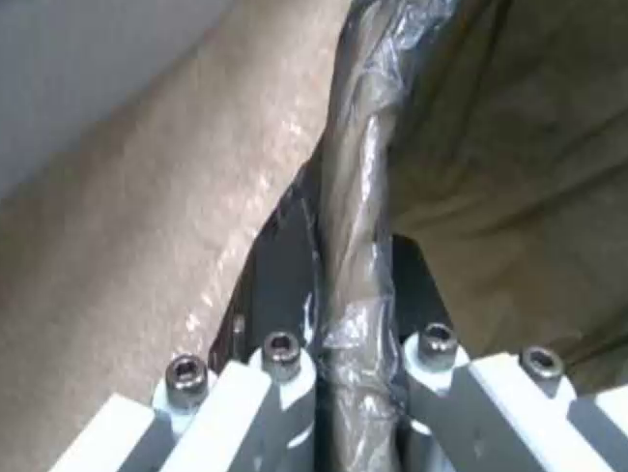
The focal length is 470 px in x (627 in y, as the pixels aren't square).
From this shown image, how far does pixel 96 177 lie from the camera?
41.8cm

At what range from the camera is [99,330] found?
362 millimetres

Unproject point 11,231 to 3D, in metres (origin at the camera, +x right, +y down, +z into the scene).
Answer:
(-0.247, -0.003, 0.360)

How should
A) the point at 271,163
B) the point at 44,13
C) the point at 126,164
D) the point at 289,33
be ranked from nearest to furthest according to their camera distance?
1. the point at 44,13
2. the point at 126,164
3. the point at 271,163
4. the point at 289,33

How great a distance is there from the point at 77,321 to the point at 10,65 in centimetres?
15.3

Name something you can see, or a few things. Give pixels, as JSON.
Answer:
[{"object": "trash can", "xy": [353, 260]}]

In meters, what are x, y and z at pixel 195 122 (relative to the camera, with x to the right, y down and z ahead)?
(-0.129, -0.093, 0.501)

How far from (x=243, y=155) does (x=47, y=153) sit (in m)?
0.201

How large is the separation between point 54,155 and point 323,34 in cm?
40.5

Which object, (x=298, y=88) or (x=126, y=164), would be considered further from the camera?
(x=298, y=88)

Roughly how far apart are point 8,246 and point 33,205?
0.117 ft

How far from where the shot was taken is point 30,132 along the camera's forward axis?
0.340 meters

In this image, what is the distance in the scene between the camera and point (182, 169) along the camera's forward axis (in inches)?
18.36

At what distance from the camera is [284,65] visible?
1.996 ft

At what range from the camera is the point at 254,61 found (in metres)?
0.586

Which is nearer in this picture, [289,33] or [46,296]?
[46,296]

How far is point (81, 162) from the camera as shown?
1.368ft

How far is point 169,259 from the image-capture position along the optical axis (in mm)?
418
